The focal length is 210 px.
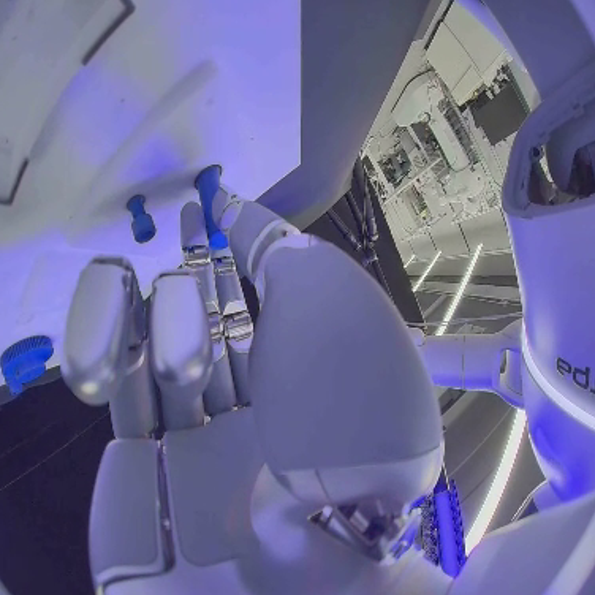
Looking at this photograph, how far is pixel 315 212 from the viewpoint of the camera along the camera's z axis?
554 millimetres

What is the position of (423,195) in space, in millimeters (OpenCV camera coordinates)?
(2223, -1367, 3206)

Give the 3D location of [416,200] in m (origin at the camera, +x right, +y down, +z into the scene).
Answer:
(2.052, -1.271, 3.169)

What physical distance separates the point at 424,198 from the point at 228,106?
13.395 ft

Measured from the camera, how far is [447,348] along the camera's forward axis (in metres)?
0.386

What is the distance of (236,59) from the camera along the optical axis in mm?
72

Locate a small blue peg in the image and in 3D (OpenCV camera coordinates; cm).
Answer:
[206,193], at (-5.6, -5.1, 11.7)

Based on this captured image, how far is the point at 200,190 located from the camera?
118 millimetres

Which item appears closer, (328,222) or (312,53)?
(312,53)

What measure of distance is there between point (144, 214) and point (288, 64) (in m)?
0.108

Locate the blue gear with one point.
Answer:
(27, 361)

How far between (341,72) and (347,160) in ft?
0.735

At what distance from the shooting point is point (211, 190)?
11.7cm

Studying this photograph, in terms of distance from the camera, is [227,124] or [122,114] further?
[227,124]

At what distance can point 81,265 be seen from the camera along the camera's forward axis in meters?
0.095

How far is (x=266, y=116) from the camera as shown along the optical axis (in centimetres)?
12.2

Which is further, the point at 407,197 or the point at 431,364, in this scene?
the point at 407,197

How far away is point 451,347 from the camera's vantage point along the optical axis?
379 mm

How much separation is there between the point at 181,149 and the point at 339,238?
62.1 centimetres
